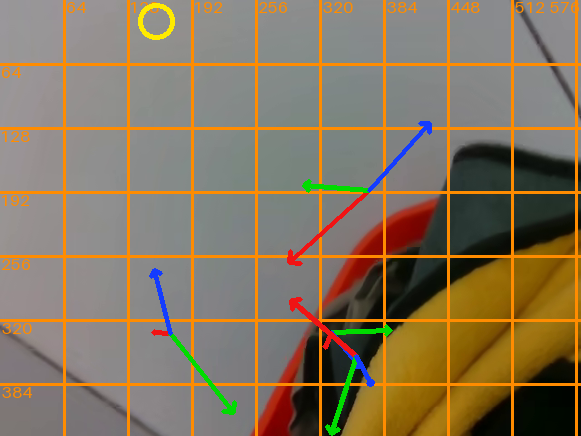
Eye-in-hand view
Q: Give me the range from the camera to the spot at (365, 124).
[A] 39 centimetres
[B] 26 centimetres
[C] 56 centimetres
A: [A]
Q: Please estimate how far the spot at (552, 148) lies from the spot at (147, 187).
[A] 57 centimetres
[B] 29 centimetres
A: [B]
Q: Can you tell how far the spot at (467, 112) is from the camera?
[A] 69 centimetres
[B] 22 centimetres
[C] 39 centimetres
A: [C]
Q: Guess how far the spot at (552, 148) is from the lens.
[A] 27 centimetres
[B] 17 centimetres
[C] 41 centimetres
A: [C]
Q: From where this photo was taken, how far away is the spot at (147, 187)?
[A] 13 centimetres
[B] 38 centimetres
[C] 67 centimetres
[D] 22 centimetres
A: [B]
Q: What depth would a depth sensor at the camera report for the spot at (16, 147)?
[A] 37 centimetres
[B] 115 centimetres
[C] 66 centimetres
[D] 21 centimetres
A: [A]
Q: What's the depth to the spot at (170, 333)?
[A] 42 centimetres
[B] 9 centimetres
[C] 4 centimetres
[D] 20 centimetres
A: [A]
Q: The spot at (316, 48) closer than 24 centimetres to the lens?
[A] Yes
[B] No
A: [B]
